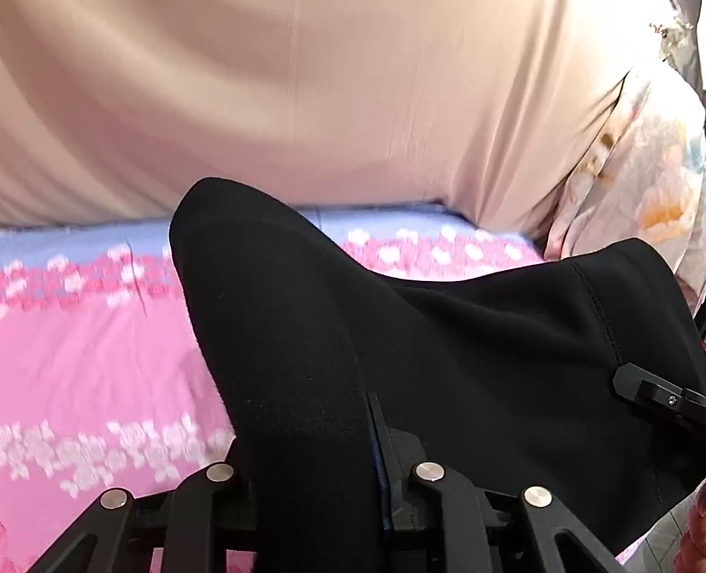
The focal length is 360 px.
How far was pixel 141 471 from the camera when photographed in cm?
22.1

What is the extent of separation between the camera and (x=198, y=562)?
4.6cm

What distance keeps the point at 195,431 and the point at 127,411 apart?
68 millimetres

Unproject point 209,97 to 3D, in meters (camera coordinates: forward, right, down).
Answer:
(0.364, -0.167, -0.231)

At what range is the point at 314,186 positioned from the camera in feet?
1.740

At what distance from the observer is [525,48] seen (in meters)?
0.436

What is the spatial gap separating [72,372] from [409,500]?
1.164 feet

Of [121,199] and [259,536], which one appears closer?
[259,536]

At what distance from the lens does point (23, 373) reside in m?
0.245

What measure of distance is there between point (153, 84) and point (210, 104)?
0.252 feet

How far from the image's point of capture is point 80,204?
0.430 metres

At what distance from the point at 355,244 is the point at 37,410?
0.491 m

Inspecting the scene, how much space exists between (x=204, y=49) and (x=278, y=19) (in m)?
0.093

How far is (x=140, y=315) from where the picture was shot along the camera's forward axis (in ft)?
1.172

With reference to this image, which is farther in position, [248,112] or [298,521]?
[248,112]

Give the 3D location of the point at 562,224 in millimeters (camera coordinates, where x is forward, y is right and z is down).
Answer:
(653, 440, -135)

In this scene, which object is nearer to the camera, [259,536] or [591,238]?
[259,536]

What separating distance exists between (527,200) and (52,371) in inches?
32.68

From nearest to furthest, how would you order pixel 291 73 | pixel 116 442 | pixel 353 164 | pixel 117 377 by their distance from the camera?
pixel 116 442 → pixel 117 377 → pixel 291 73 → pixel 353 164

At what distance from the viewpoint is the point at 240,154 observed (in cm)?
43.8

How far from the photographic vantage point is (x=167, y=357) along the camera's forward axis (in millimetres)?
320

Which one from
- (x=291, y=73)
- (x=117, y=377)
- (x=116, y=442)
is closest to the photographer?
(x=116, y=442)

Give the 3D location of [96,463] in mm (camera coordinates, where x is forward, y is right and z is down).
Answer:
(210, -207, 143)
